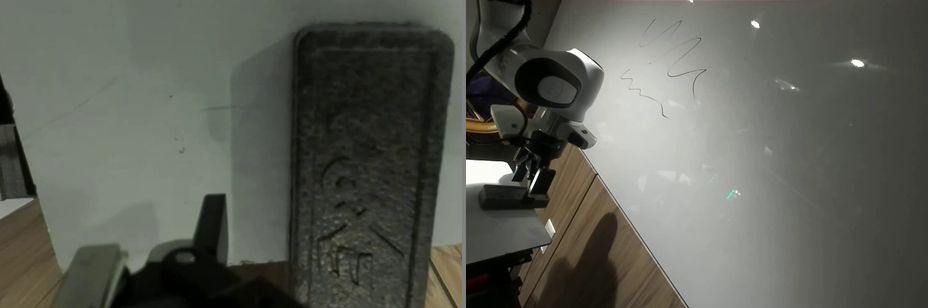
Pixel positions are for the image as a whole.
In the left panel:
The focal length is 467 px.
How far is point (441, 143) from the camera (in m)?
0.168
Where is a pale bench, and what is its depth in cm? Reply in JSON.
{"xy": [150, 92], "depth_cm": 18.8}
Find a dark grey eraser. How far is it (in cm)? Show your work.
Location: (369, 156)
Edges: (290, 166), (439, 173)
Size in the image = √((439 − 290)² + (173 − 166)²) = 149 px
Physical size ≈ 5.5 cm
Distance from the camera = focal length × physical size / size in the image = 467 × 5.5 / 149 = 17.2 cm
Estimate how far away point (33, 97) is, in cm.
19.4
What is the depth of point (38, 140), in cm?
19.9
